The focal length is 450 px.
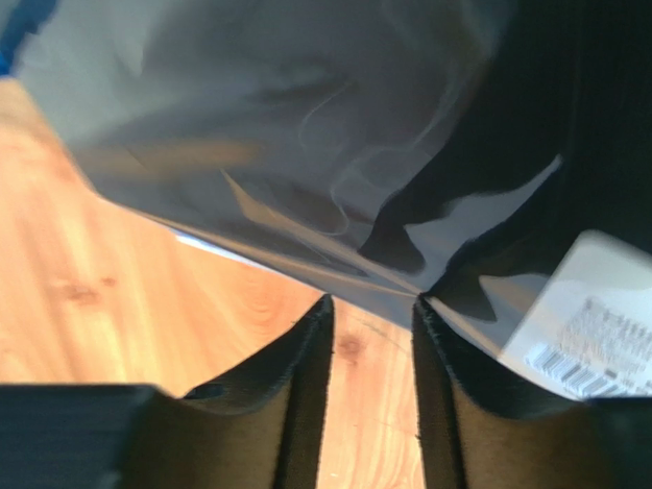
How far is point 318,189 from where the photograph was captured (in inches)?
6.20

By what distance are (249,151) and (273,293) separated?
7.1 centimetres

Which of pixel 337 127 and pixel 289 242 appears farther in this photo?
pixel 289 242

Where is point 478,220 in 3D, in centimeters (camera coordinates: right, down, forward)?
(4.7, -0.7, 13.5)

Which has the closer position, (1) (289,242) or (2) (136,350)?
(1) (289,242)

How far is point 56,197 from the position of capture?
24.5 centimetres

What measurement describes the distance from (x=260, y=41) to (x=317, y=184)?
4.8cm

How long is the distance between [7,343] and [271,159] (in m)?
0.293

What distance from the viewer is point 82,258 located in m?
0.259

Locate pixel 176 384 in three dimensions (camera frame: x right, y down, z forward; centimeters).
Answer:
(-8.7, 8.3, 27.6)

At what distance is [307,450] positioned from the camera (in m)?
0.087

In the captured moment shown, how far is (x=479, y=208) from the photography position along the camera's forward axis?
0.436 ft

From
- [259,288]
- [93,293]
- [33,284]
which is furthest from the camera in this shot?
[33,284]

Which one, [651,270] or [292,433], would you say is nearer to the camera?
[292,433]

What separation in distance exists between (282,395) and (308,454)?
2.5 centimetres

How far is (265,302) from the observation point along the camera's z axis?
8.39 inches

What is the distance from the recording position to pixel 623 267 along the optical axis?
4.63 inches

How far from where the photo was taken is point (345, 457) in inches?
9.39

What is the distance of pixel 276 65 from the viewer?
0.146 m

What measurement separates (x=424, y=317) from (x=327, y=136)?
0.068 meters

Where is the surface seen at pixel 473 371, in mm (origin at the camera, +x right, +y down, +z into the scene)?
(28, 24, 82)

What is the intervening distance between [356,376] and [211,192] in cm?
10.4

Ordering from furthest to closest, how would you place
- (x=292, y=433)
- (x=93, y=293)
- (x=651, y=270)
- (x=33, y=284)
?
1. (x=33, y=284)
2. (x=93, y=293)
3. (x=651, y=270)
4. (x=292, y=433)
